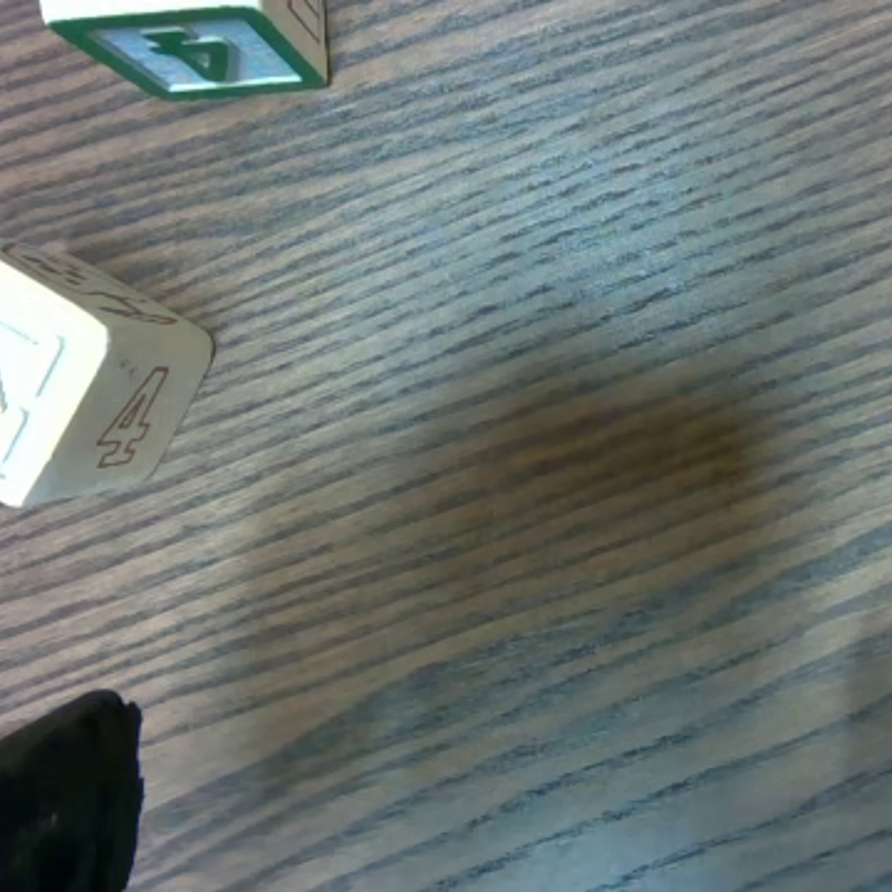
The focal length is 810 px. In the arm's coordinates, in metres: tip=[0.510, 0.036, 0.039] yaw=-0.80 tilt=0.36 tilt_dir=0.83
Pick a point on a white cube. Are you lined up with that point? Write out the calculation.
White cube: at (30, 370)
Going straight down, the gripper lands at: (571, 628)
Error right in the image ≈ -0.073 m
Error up in the image ≈ 0.043 m
Image right, in the arm's axes = (cos(yaw), sin(yaw)) = (cos(-0.80), sin(-0.80)) = (0.697, -0.717)
Image up, in the arm's axes = (-sin(yaw), cos(yaw)) = (0.717, 0.697)
Move = error right × image right + error up × image up = -0.073 × (0.697, -0.717) + 0.043 × (0.717, 0.697) = (-0.020, 0.082) m
New position = tip + move = (0.510, 0.036) + (-0.020, 0.082) = (0.490, 0.118) m
Length of the move = √((-0.020)² + 0.082²) = 0.084 m
Lined up (within 0.02 m)? 0.084 ≥ 0.02, so no
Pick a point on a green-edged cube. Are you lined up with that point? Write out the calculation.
Green-edged cube: at (194, 48)
Going straight down, the gripper lands at: (571, 628)
Error right in the image ≈ -0.056 m
Error up in the image ≈ 0.090 m
Image right, in the arm's axes = (cos(yaw), sin(yaw)) = (cos(-0.80), sin(-0.80)) = (0.697, -0.717)
Image up, in the arm's axes = (-sin(yaw), cos(yaw)) = (0.717, 0.697)
Move = error right × image right + error up × image up = -0.056 × (0.697, -0.717) + 0.090 × (0.717, 0.697) = (0.025, 0.103) m
New position = tip + move = (0.510, 0.036) + (0.025, 0.103) = (0.535, 0.139) m
Length of the move = √(0.025² + 0.103²) = 0.106 m
Lined up (within 0.02 m)? 0.106 ≥ 0.02, so no
